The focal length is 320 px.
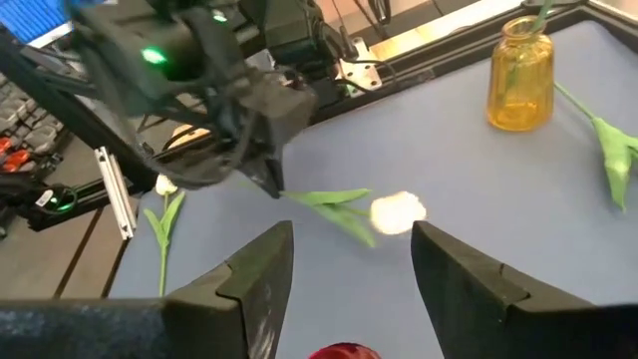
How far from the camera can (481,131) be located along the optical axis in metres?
0.383

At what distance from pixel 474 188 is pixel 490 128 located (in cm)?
9.4

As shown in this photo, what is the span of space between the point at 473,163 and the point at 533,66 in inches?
4.31

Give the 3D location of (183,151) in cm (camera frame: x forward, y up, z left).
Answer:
(60.4, 5.8, 26.2)

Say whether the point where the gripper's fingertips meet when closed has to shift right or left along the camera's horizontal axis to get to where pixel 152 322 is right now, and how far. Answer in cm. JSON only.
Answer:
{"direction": "left", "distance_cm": 3.0}

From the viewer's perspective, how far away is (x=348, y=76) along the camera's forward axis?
52.3 centimetres

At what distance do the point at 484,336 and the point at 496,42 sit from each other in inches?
20.07

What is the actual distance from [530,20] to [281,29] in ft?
0.922

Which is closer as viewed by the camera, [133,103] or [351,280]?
[133,103]

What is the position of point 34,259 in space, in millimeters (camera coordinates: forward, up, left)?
(2261, -546, 2042)

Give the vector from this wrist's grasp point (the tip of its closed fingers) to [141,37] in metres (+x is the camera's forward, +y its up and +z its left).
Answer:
(0.102, 0.114, 0.131)

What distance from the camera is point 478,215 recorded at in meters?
0.314

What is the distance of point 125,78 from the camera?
0.219 metres

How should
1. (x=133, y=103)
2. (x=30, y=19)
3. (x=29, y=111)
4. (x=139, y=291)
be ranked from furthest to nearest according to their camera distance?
(x=29, y=111)
(x=30, y=19)
(x=139, y=291)
(x=133, y=103)

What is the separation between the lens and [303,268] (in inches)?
13.79

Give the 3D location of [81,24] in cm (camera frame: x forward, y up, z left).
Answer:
(20.9, 10.3, 15.8)

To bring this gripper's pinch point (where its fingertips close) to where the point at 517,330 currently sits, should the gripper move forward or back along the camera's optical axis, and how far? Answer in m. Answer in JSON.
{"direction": "back", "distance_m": 0.054}

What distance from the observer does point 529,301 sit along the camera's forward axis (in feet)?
0.189

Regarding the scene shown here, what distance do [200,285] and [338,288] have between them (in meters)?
0.271

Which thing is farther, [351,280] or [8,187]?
[8,187]

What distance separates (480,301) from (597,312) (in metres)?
0.026

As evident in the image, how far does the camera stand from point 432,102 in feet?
1.483

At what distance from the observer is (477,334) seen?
68mm

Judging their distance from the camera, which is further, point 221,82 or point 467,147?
point 467,147

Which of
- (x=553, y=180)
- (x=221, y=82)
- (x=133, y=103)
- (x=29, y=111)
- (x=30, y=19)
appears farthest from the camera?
(x=29, y=111)

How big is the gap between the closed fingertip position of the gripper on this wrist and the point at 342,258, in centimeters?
23.9

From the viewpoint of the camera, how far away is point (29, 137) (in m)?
3.282
